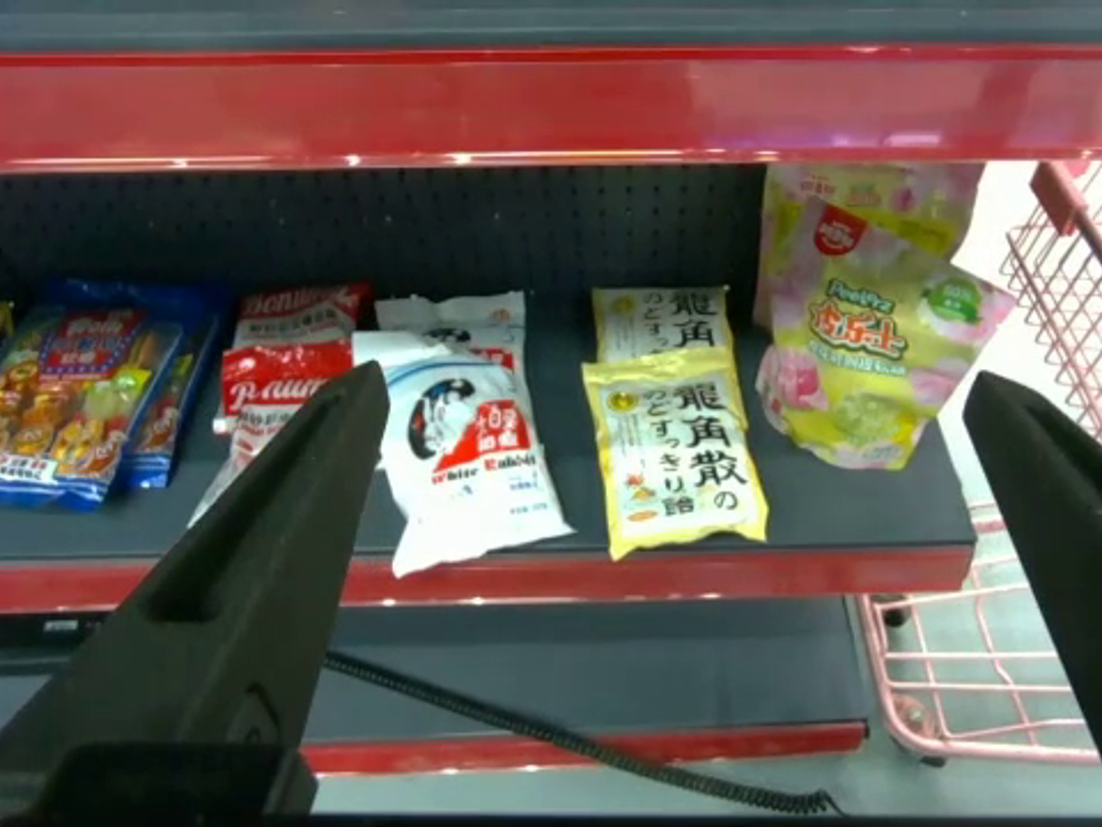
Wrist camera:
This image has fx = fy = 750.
1. Which side should I shove the blue packet at (65, 391) from, left or right, so it slides out of the frame across the closer side edge? Return JSON.
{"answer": "right"}
2. If this photo were flipped left-to-right, would the blue packet at (65, 391) appear to the right or left of the pale green pouch at (868, 311)? Return JSON.
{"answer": "right"}
3. Sharing only one half of the picture, left or right, which half would mostly leave out the pale green pouch at (868, 311)? Return JSON.
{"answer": "left"}
